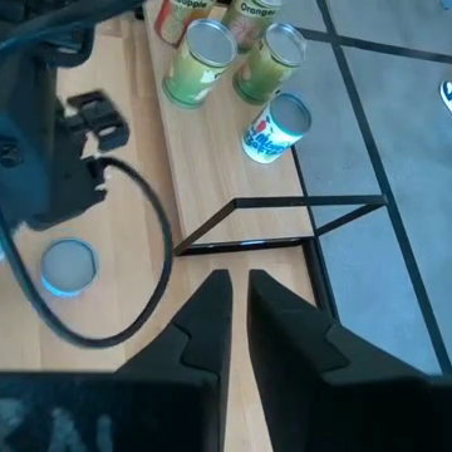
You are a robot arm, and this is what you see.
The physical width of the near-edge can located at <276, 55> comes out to 2.4 inches.
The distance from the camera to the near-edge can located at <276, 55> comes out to 21.3 inches.
